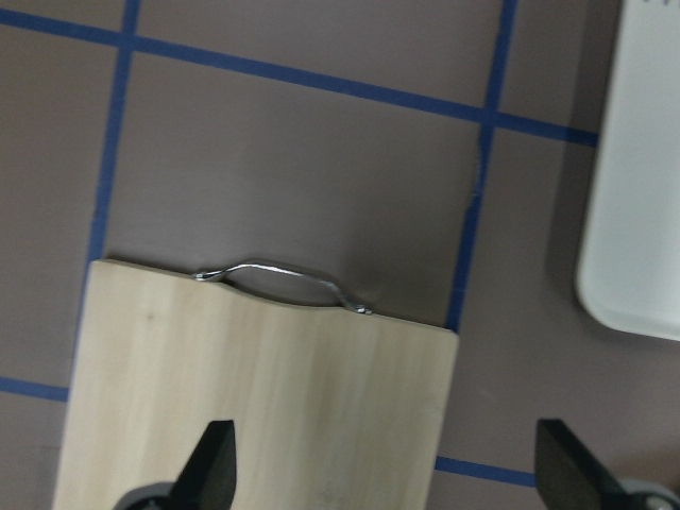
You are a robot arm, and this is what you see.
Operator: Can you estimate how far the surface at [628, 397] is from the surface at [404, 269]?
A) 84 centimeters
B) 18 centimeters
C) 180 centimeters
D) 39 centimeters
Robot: B) 18 centimeters
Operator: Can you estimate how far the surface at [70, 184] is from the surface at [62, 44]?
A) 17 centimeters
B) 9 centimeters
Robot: B) 9 centimeters
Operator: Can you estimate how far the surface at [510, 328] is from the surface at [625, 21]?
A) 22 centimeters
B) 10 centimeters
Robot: A) 22 centimeters
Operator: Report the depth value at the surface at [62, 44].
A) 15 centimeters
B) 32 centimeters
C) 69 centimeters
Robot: B) 32 centimeters
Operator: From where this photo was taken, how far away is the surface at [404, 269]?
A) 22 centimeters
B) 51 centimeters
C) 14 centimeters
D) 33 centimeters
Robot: D) 33 centimeters
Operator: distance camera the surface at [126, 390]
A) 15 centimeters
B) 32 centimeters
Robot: B) 32 centimeters
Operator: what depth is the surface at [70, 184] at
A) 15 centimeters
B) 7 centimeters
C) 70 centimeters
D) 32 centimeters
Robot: D) 32 centimeters
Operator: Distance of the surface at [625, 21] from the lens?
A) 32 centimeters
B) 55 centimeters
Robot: A) 32 centimeters
